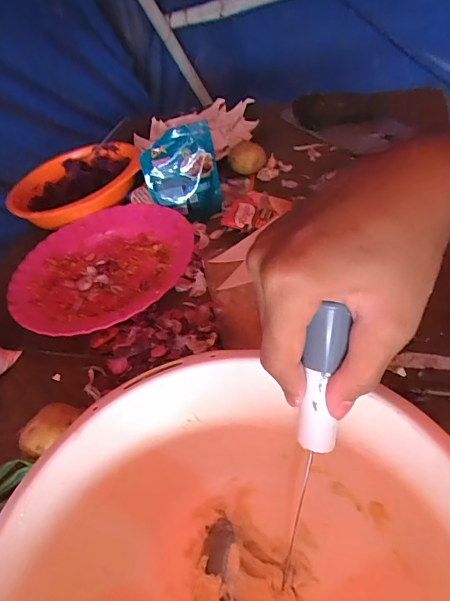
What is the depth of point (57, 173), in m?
0.604
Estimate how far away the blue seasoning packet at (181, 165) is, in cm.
53.1
